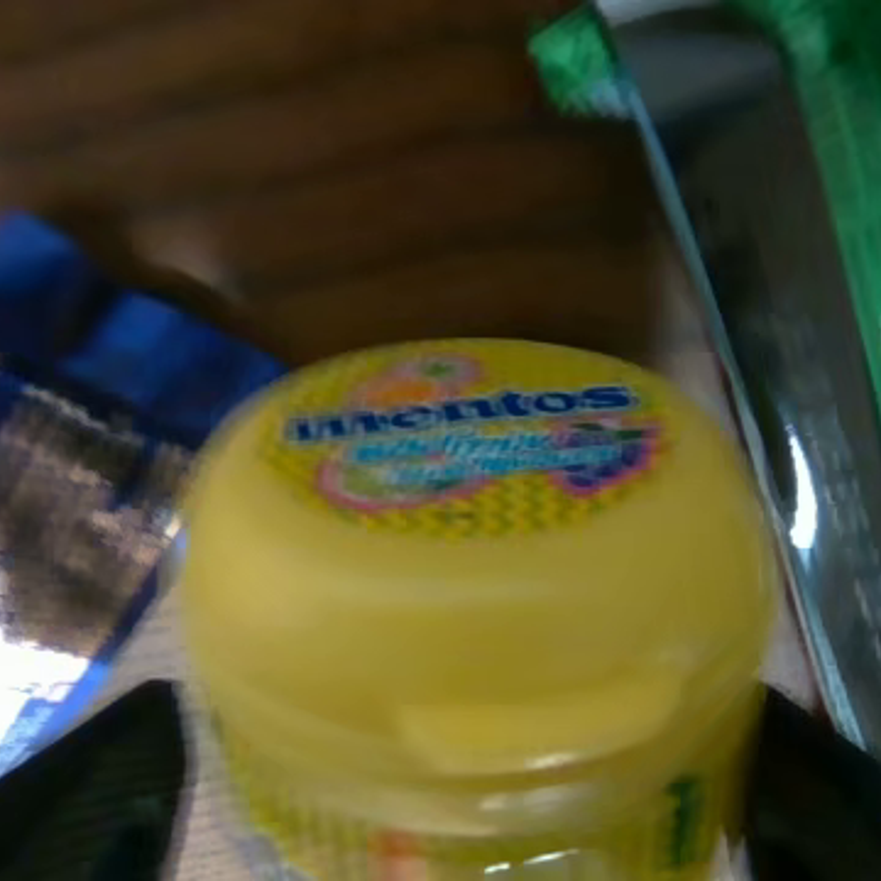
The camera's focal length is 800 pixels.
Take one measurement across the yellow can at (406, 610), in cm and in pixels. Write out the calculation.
Real size ≈ 5.0 cm
Edges: (184, 610), (772, 610)
Size in the image = 772 − 184 = 588 px
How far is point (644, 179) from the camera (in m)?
0.092
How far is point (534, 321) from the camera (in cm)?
9.9
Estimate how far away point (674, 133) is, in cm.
7.3
